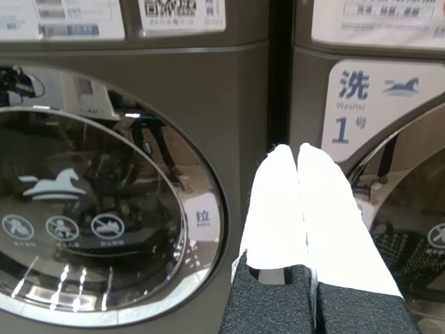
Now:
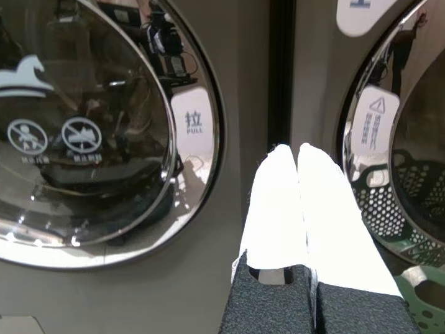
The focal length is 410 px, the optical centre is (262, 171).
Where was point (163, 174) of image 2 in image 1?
[175, 254]
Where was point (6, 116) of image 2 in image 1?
[45, 213]
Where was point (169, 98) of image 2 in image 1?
[182, 201]
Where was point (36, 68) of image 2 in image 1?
[72, 178]
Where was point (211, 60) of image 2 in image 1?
[218, 173]
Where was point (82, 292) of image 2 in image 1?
out of view
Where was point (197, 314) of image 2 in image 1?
out of view
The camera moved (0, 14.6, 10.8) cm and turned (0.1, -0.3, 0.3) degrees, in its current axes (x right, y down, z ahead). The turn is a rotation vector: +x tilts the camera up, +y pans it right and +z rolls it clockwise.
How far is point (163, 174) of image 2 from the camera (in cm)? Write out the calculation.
Match in image 1: (175, 254)
Lens distortion: small
With the camera's turn undone = (175, 254) rotated by (-0.1, 0.3, -0.3) degrees = (178, 255)
Shift in y = 255 - 174 = 81 px
Pixels from centre = 255 - 171 = 84 px
Depth = (focal length * move down - pixels from centre * move ahead) / shift = (410 * 14.6 - 84 * 10.8) / 81 = (5986 - 907.2) / 81 = 5078.8 / 81 = 62.7 cm
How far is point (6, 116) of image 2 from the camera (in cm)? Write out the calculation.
Match in image 1: (45, 213)
Lens distortion: small
With the camera's turn undone = (45, 213) rotated by (-0.1, 0.3, -0.3) degrees = (48, 215)
Shift in y = 215 - 116 = 99 px
Pixels from centre = 215 - 171 = 44 px
Depth = (focal length * move down - pixels from centre * move ahead) / shift = (410 * 14.6 - 44 * 10.8) / 99 = (5986 - 475.2) / 99 = 5510.8 / 99 = 55.7 cm
